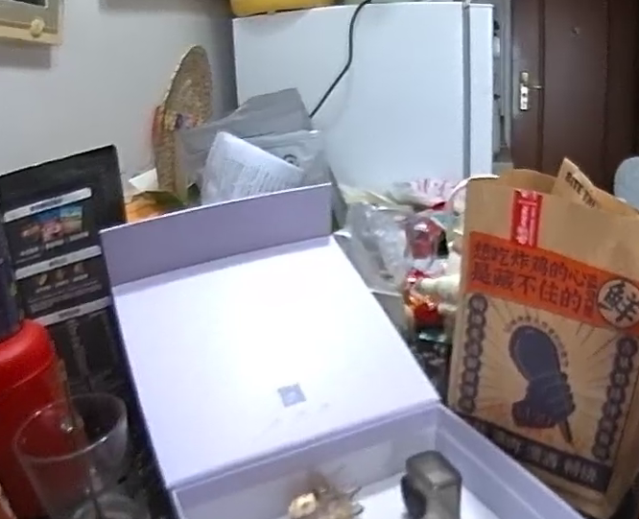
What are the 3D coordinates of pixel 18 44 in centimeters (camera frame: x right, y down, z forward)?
(-39.9, -30.8, 68.5)

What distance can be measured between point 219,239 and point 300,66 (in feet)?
2.239

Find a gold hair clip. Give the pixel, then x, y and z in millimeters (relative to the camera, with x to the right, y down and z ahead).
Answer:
(324, 509), at (1, 174, 387)

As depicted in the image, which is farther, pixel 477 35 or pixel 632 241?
pixel 477 35

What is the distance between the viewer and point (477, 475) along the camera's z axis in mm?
408

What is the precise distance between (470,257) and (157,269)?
0.286 metres

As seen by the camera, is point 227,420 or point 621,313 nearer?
point 621,313

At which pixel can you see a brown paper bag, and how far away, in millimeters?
(551, 351), 384 millimeters

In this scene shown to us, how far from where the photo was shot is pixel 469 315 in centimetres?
42.2

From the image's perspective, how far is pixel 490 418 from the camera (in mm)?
427

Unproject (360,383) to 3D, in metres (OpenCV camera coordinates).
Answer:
(0.032, 0.097, 0.457)

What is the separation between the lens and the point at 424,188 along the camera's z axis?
3.429 feet

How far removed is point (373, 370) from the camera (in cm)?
46.8

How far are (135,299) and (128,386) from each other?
3.89 inches

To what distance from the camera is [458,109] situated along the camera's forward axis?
110.1cm

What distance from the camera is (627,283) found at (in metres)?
0.331

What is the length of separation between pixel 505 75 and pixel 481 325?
363.1 cm

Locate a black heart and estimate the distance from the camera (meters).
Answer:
(431, 494), 0.374 meters

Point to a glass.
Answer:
(82, 467)

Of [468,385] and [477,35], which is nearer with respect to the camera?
[468,385]

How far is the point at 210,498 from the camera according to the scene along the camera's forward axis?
387 mm
